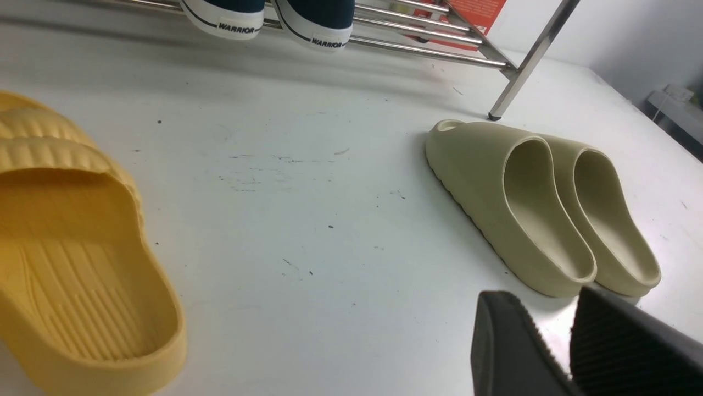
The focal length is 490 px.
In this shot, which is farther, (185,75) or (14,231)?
(185,75)

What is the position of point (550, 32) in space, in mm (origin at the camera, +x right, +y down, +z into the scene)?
(238, -209, 607)

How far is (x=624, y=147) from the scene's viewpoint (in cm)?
83.2

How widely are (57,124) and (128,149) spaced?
3.21 inches

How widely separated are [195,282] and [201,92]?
0.755 feet

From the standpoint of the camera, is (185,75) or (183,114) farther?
(185,75)

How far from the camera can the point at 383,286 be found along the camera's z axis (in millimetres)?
393

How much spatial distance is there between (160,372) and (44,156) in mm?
134

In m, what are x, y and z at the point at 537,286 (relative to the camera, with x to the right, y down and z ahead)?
(0.169, 0.076, 0.457)

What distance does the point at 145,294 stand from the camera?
11.46 inches

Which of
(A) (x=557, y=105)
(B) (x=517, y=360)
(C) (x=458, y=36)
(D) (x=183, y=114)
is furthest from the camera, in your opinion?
(A) (x=557, y=105)

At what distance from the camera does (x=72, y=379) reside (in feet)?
0.78

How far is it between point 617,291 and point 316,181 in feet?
1.05

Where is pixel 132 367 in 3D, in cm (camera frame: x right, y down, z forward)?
(-10.9, 8.1, 24.6)

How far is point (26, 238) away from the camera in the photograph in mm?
293

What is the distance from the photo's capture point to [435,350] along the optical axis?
0.37m

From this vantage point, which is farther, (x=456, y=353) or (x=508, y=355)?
(x=456, y=353)

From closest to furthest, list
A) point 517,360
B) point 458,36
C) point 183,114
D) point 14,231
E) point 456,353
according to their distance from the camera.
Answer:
point 517,360
point 14,231
point 456,353
point 183,114
point 458,36

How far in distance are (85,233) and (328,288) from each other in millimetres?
166

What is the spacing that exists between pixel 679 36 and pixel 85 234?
1254mm

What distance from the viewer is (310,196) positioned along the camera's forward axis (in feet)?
1.44

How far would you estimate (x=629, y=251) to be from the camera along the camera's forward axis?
53.8 cm

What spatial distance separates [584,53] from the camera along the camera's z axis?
1.08 metres
